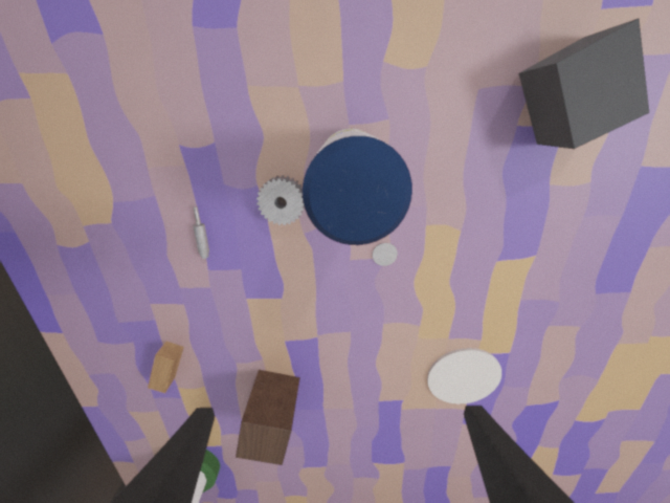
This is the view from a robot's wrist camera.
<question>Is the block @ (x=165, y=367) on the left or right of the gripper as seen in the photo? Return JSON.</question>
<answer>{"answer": "left"}</answer>
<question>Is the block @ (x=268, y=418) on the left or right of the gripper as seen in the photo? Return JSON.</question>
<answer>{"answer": "left"}</answer>
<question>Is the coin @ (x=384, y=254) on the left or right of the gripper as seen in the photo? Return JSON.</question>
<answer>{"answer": "right"}</answer>
